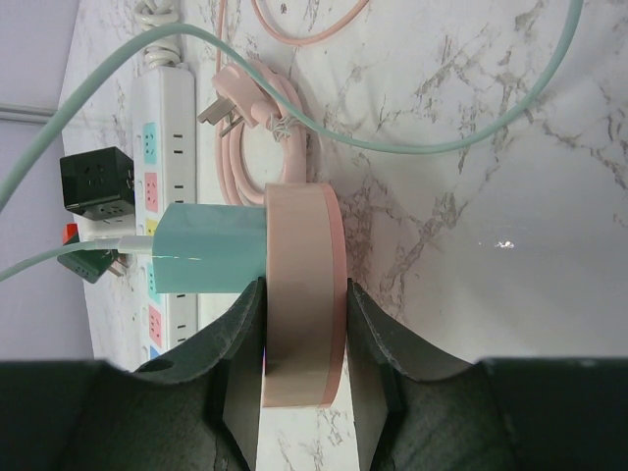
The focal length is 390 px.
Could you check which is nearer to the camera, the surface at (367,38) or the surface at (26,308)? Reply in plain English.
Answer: Pretty sure it's the surface at (367,38).
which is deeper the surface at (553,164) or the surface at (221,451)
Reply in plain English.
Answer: I think the surface at (553,164).
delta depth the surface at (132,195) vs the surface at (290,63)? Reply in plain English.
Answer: Around 0.184 meters, I think.
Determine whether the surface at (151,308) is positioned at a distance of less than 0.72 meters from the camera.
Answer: yes
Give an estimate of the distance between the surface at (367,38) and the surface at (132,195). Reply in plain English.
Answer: About 0.320 meters.
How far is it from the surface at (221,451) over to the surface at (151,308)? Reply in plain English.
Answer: It's about 0.322 meters.
